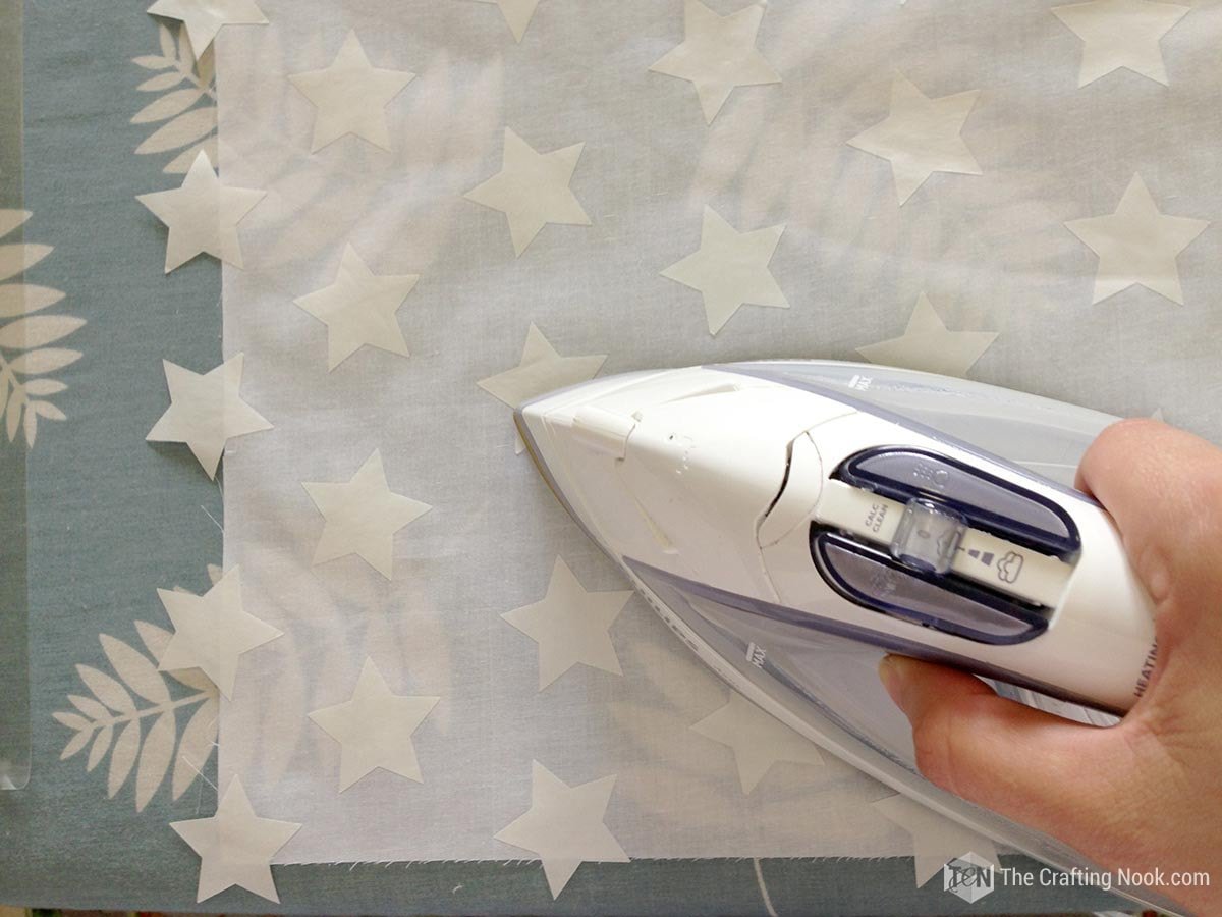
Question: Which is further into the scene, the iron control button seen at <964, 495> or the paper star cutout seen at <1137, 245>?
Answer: paper star cutout

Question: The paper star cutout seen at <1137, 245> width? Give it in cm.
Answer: 3.9

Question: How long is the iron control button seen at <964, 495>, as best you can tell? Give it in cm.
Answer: 6.4

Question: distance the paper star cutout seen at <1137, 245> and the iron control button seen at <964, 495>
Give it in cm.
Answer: 15.0

